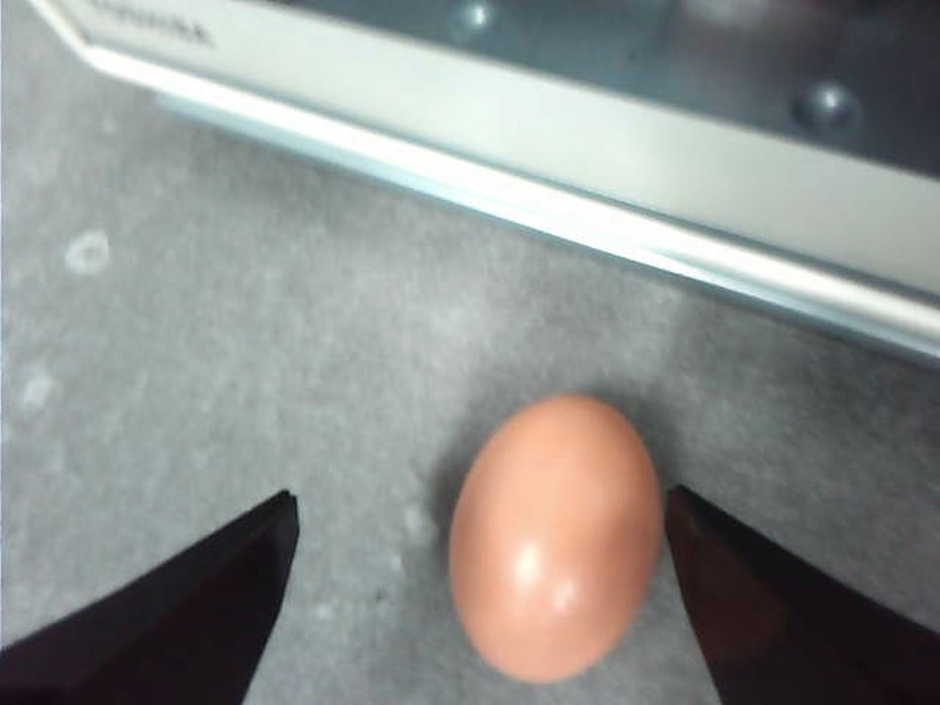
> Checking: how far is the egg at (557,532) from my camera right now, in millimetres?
132 mm.
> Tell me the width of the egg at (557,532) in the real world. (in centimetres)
4.4 cm.
